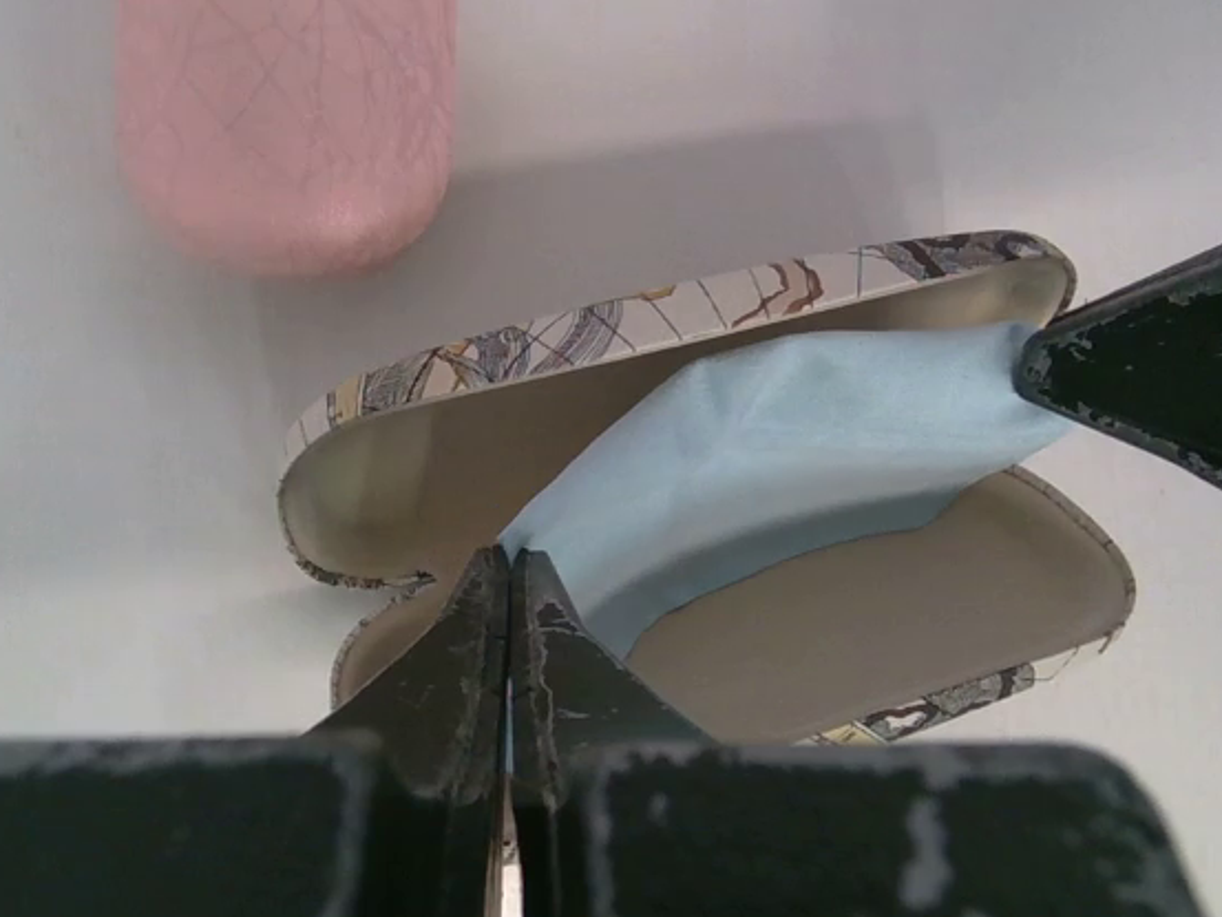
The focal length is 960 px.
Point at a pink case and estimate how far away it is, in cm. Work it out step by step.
Location: (286, 18)
Edges: (118, 100), (451, 100)
Apparent size = 451 − 118 = 333 px
Physical size ≈ 5.8 cm
Distance = focal length × physical size / apparent size = 960 × 5.8 / 333 = 16.7 cm
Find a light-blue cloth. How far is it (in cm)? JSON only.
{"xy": [812, 438], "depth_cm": 17.0}
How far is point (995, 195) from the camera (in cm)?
23.4
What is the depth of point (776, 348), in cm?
16.6
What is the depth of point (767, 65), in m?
0.221
